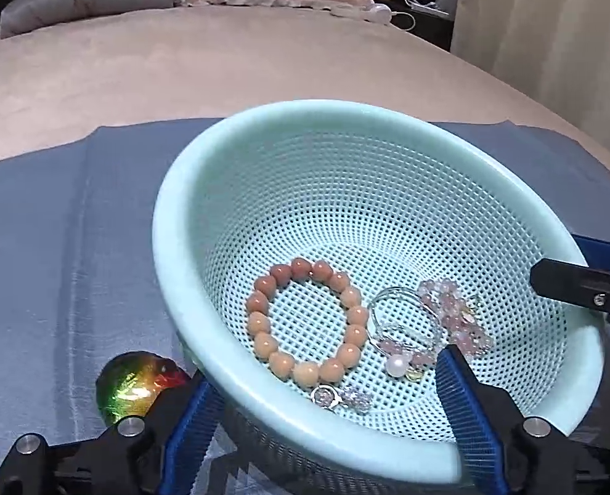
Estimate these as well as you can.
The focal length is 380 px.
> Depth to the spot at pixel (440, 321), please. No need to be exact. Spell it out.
Twenty-one centimetres
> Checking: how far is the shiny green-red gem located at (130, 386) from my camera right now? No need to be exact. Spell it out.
Fourteen centimetres
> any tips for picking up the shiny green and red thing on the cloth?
grip it gently around the sides so it doesn't roll away or get scratched.
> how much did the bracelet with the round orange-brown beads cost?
can't tell from a photo
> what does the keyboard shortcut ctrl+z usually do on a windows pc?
undoes the last action
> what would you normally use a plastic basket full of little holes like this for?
draining or rinsing food
